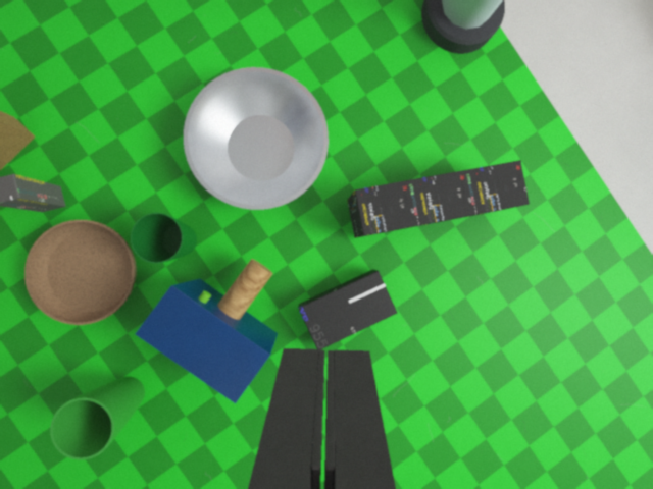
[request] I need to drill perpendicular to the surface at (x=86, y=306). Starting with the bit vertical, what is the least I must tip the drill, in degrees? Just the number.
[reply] 1
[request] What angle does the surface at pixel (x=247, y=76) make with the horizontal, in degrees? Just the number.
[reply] 53
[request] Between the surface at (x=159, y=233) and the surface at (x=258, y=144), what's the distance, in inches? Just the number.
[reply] 6
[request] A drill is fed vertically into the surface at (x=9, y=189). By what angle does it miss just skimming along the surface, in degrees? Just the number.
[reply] 90
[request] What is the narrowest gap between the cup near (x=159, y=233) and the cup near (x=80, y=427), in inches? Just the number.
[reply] 5
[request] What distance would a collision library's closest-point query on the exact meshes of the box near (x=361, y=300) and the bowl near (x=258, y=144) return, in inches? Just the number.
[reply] 4
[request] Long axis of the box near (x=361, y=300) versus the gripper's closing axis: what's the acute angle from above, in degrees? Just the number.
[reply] 26
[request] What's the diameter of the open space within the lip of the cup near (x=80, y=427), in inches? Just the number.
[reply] 2
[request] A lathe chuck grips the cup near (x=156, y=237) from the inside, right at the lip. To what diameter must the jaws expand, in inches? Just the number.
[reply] 2
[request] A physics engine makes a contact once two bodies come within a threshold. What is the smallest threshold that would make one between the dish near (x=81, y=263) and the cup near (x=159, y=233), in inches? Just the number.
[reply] 1
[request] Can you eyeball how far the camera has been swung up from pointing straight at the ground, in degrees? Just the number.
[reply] 4
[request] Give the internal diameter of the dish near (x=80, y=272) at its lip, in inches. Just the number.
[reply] 4
